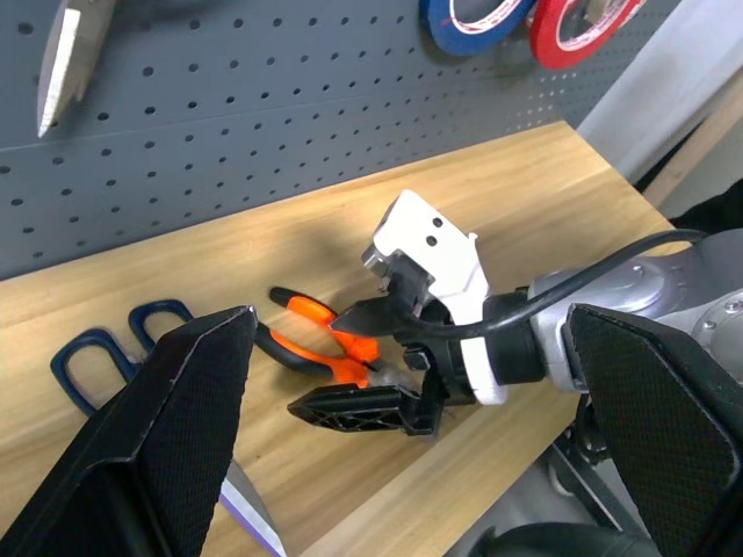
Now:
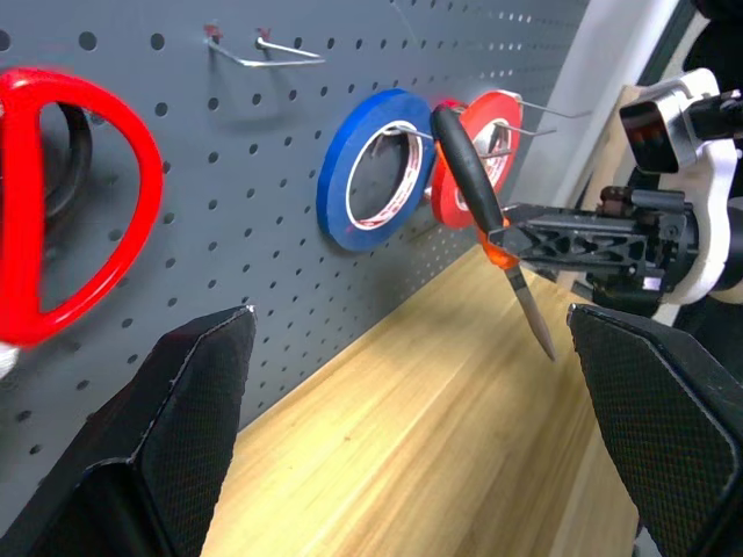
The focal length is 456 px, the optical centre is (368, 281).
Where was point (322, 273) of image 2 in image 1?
[408, 66]
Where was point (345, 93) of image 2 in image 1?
out of view
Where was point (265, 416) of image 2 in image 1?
[320, 183]
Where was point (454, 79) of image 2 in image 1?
out of view
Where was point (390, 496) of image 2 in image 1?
hidden
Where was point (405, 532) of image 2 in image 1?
hidden
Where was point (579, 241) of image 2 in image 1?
moved
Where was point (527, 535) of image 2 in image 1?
hidden
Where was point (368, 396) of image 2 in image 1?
hidden
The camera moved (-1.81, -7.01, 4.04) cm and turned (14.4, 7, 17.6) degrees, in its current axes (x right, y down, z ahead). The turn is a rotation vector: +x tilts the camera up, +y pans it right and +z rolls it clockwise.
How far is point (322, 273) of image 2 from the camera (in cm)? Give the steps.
Same point in image 1: (408, 66)
Lens distortion: small
With the camera's turn undone = (408, 66) rotated by (-14.4, -7, -17.6) degrees = (307, 198)
Shift in y = 198 − 273 = -75 px
Pixels from centre = 198 − 281 = -83 px
Depth = (focal length × move down − pixels from centre × move ahead) / shift = (456 × (-7.01) − (-83) × 4.04) / (-75) = (-3196.56 − (-335.32)) / (-75) = -2861.24 / (-75) = 38.1 cm
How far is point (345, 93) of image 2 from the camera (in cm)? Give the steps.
Same point in image 1: out of view, so can't triangulate
Depth ≈ 27.6 cm
